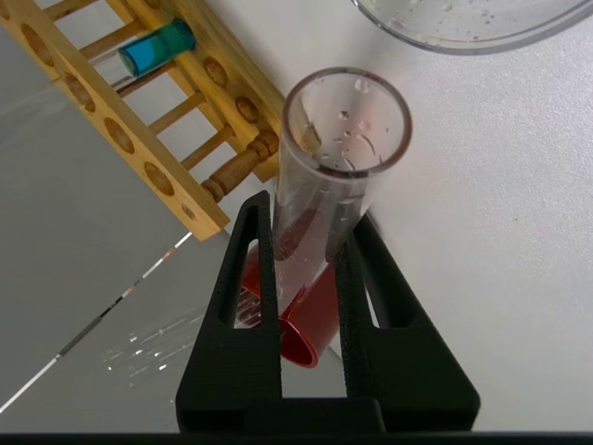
Does the surface at (x=562, y=89) fall at a range of less than 6 cm from the camera?
Answer: Nope
If you measured straight from the surface at (x=54, y=127) to the red tube seen at (x=314, y=317) with a ruler, what would you get? Answer in a sentence.
Answer: A string stretched from the surface at (x=54, y=127) to the red tube seen at (x=314, y=317) would measure 31.9 cm.
please estimate depth for the red tube seen at (x=314, y=317)
Answer in a sentence.
Answer: The red tube seen at (x=314, y=317) lies at roughly 23.2 cm from the camera.
What distance separates the surface at (x=134, y=105) from the camera? Answer in a sentence.
Answer: The estimated depth of the surface at (x=134, y=105) from the camera is 36.5 cm.
